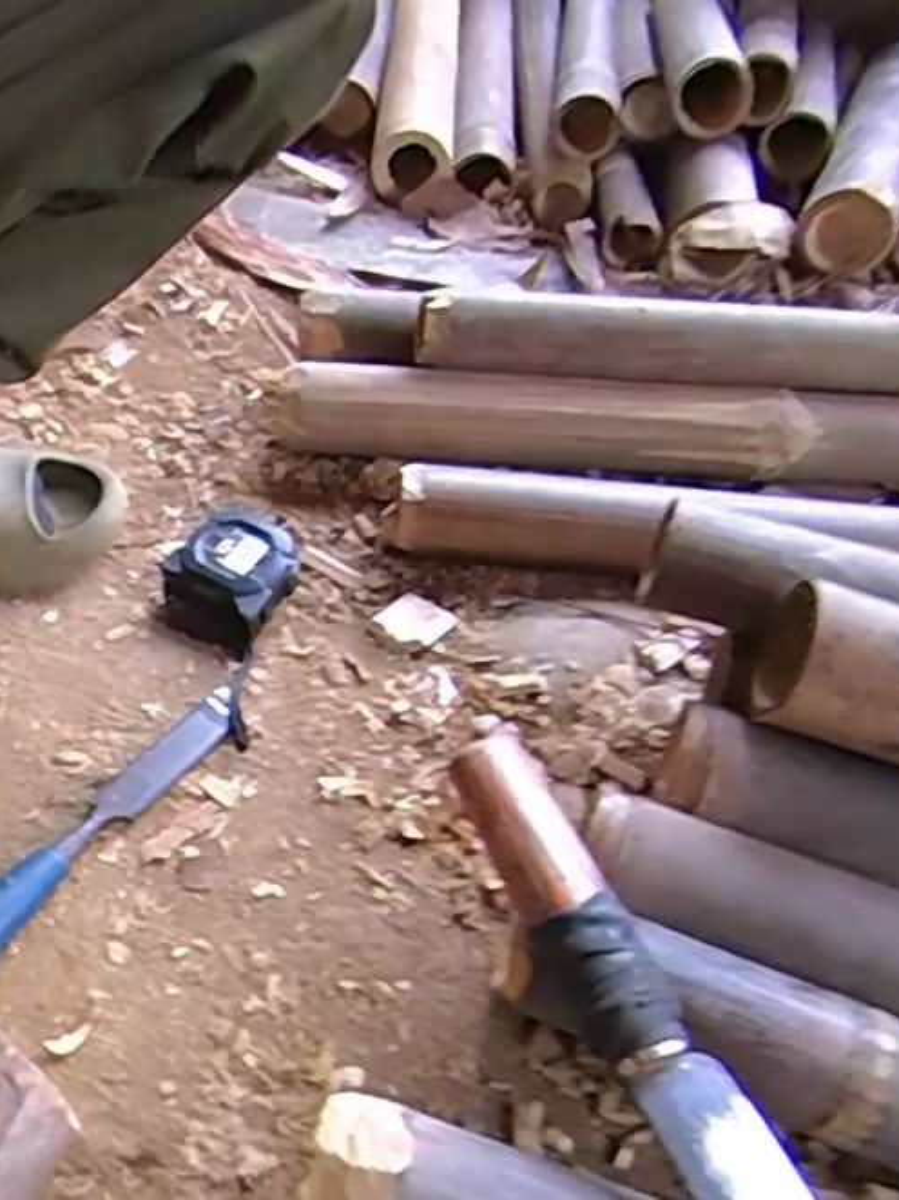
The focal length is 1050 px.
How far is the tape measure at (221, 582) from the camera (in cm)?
61.8
